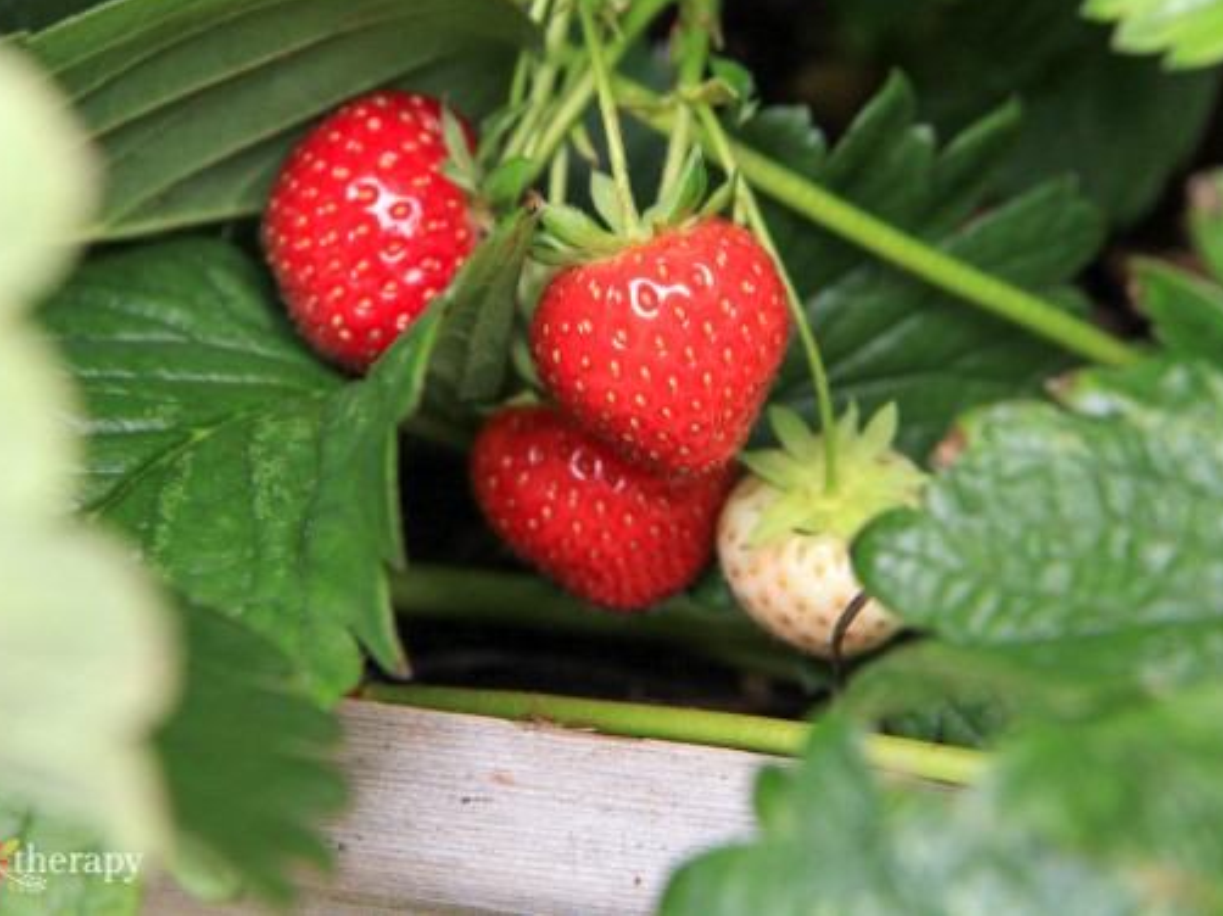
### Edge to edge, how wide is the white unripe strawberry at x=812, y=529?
0.023 m

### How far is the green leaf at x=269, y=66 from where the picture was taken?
0.306 m

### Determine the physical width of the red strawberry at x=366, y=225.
0.023 m

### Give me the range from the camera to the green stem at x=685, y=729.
0.283 m

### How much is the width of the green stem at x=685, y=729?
0.003 m

